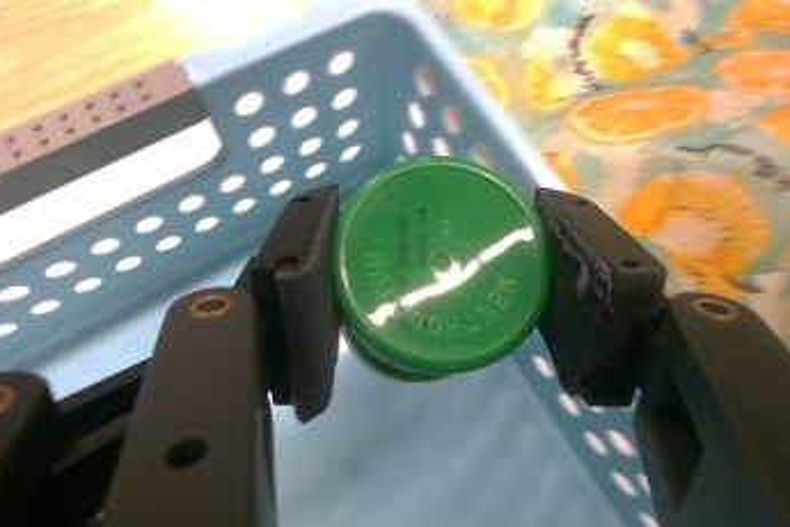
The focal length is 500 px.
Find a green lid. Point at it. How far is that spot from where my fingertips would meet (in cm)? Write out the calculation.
Where the fingertips would meet: pixel (424, 253), depth ≈ 10.8 cm
Green lid: pixel (440, 244), depth ≈ 8.1 cm
Ahead = object depth − fingertip depth = 8.1 − 10.8 = -2.7 cm
Right of the fingertips ≈ 0.1 cm
Down from the fingertips ≈ 0.0 cm
Total distance = √(ahead² + right² + down²) = √((-2.7)² + 0.1² + 0.0²) = 2.7 cm
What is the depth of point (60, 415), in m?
0.06
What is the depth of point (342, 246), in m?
0.08
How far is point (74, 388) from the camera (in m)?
0.18
